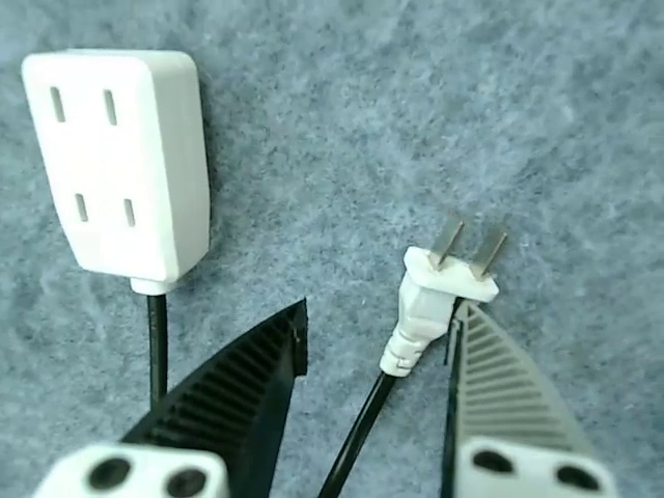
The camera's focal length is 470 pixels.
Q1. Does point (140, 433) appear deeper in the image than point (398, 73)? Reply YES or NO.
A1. NO

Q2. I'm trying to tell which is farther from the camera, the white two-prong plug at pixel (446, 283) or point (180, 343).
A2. My answer is point (180, 343).

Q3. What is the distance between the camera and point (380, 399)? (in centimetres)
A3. That's 16 centimetres.

